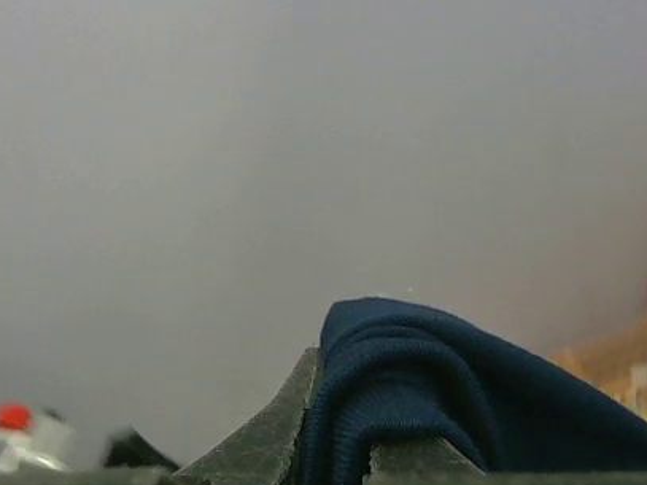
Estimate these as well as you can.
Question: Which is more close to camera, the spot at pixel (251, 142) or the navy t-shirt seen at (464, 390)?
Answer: the navy t-shirt seen at (464, 390)

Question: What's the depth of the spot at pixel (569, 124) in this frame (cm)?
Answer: 65 cm

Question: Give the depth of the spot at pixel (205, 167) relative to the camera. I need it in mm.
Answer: 615 mm

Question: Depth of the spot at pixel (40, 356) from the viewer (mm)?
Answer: 678 mm

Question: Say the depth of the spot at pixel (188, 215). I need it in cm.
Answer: 63 cm

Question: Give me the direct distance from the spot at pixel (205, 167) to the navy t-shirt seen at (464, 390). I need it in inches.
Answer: 21 in

